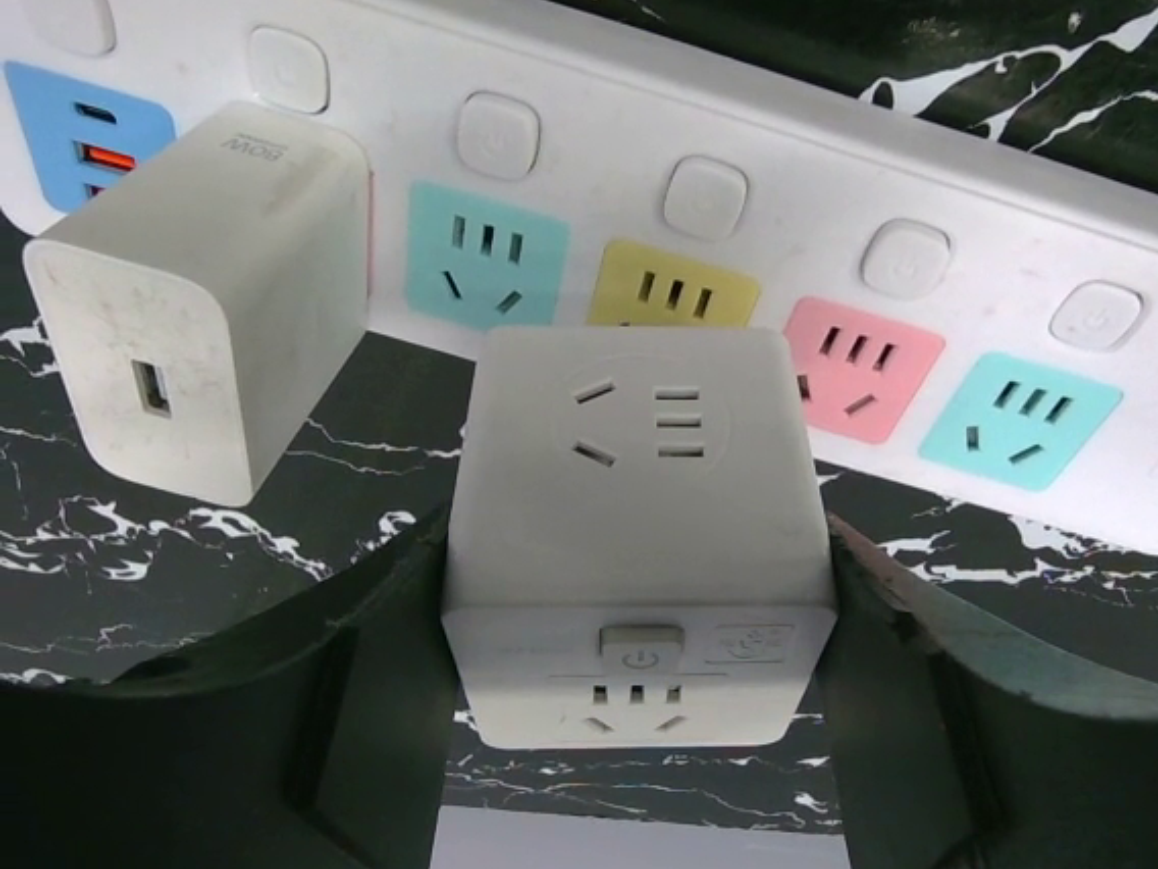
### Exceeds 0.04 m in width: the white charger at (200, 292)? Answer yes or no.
yes

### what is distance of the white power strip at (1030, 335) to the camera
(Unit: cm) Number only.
16.5

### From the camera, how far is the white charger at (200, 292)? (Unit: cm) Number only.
11.8

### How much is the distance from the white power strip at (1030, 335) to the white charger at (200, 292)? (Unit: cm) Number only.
15.4

